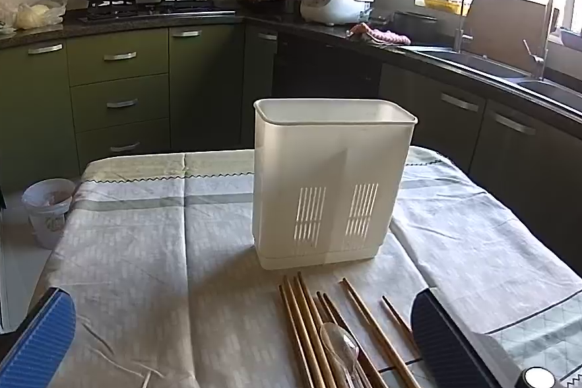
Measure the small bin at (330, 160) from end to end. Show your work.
True span ≈ 16.7 cm
Edge pixels: (332, 262), (335, 99)
Span in pixels = √((335 - 332)² + (262 - 99)²) = 163 px
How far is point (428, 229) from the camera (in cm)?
47.4
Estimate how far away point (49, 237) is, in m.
1.505
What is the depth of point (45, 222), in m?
1.465
